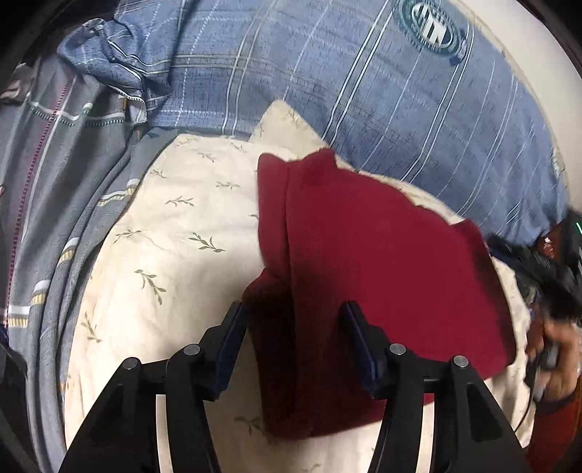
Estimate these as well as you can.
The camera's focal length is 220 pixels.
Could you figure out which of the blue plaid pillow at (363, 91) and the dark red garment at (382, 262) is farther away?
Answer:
The blue plaid pillow
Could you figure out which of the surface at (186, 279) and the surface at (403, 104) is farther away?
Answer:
The surface at (403, 104)
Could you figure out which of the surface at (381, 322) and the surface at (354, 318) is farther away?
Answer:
The surface at (381, 322)
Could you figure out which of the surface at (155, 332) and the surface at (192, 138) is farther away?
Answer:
The surface at (192, 138)
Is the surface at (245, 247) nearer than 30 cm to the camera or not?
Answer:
Yes
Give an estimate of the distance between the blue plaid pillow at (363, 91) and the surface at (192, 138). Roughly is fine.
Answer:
About 23 cm
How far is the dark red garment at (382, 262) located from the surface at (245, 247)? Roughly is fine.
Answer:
About 10 cm
